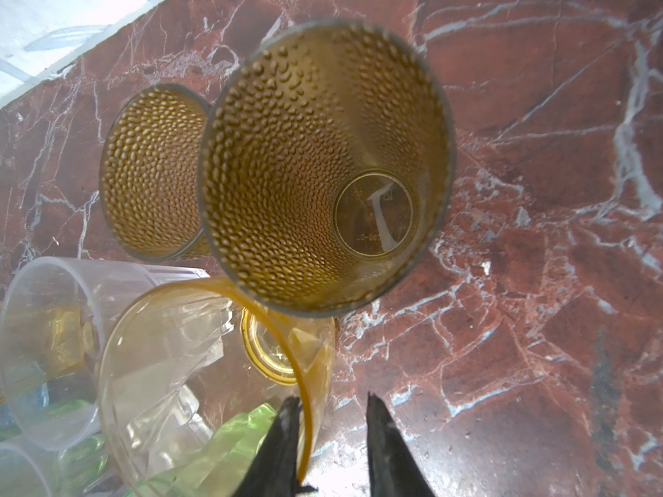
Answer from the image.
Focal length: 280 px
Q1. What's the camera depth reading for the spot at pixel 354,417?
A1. 17.2 centimetres.

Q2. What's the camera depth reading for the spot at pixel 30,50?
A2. 29.6 centimetres.

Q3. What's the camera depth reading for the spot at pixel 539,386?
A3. 14.1 centimetres.

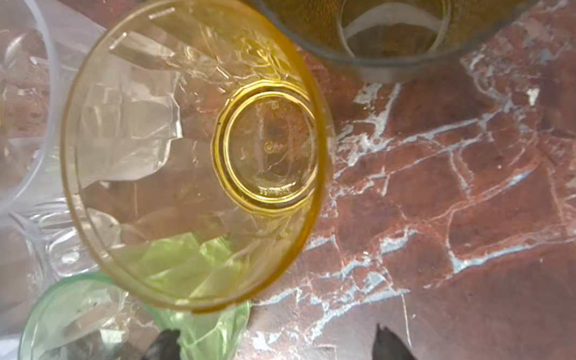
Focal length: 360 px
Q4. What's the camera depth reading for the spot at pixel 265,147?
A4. 19.0 centimetres.

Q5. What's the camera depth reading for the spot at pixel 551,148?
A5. 15.7 centimetres.

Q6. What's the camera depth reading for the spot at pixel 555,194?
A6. 15.9 centimetres.

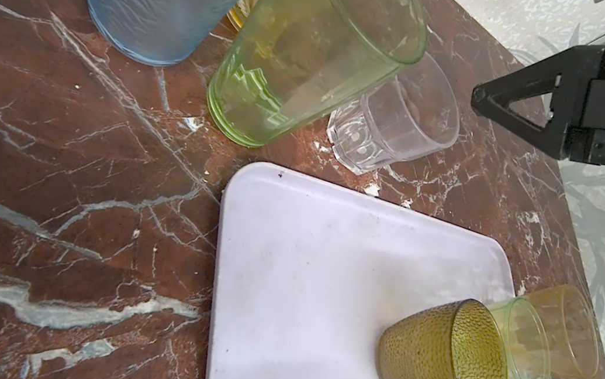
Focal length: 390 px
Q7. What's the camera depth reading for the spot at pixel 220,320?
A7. 24.3 centimetres.

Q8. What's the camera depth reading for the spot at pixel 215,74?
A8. 27.9 centimetres.

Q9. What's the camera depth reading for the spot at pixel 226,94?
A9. 26.0 centimetres.

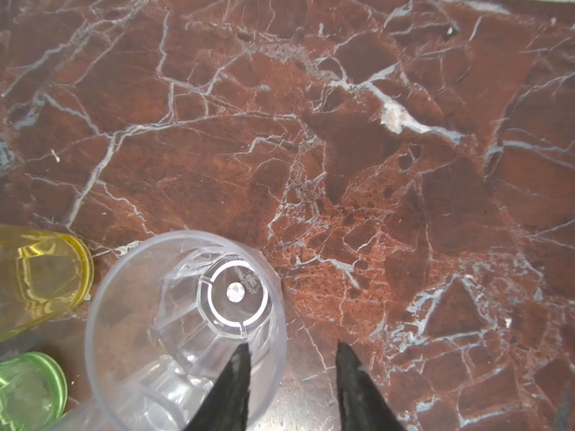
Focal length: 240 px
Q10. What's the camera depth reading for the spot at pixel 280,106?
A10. 19.8 centimetres.

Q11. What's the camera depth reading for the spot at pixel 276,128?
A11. 19.7 centimetres.

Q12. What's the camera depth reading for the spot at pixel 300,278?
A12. 18.7 centimetres.

